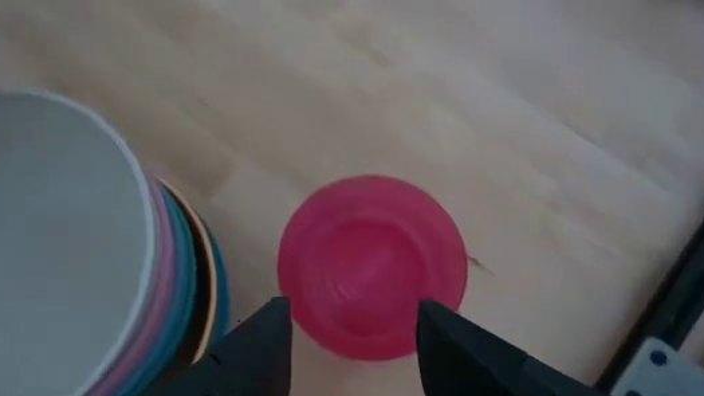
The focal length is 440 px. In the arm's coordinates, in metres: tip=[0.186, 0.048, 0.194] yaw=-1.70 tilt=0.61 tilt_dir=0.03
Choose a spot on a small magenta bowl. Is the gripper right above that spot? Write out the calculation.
Small magenta bowl: pixel (372, 266)
Where the gripper would land: (354, 338)
Offset right in the picture: about 0.014 m
Offset up in the picture: about 0.051 m
Picture right, in the arm's axes = (cos(yaw), sin(yaw)) = (cos(-1.70), sin(-1.70)) = (-0.129, -0.992)
Picture up, in the arm's axes = (-sin(yaw), cos(yaw)) = (0.992, -0.129)
Move = offset right * picture right + offset up * picture up = 0.014 * (-0.129, -0.992) + 0.051 * (0.992, -0.129) = (0.049, -0.020) m
Goal = tip + move = (0.186, 0.048) + (0.049, -0.020) = (0.235, 0.028) m
Distance to move = sqrt(0.049^2 + (-0.020)^2) = 0.053 m
Lined up (within 0.02 m)? 0.053 >= 0.02, so no
